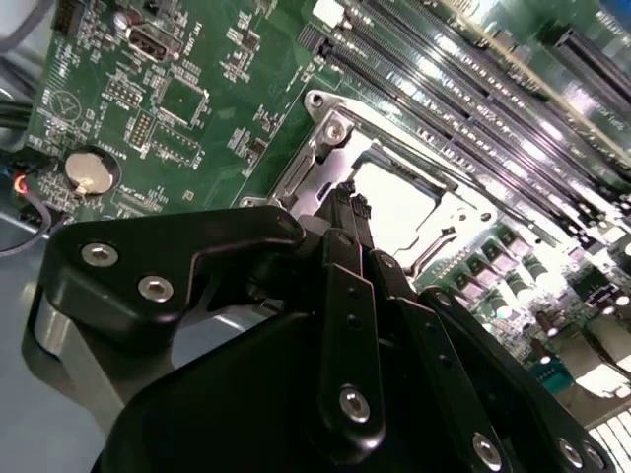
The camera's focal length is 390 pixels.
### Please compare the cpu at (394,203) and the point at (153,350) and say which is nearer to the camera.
the point at (153,350)

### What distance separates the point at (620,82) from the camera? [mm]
140 millimetres

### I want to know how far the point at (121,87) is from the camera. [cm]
15.4 centimetres

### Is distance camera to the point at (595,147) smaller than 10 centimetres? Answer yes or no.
no

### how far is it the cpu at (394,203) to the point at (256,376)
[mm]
117 millimetres

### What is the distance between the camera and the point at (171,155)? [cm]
16.9 centimetres

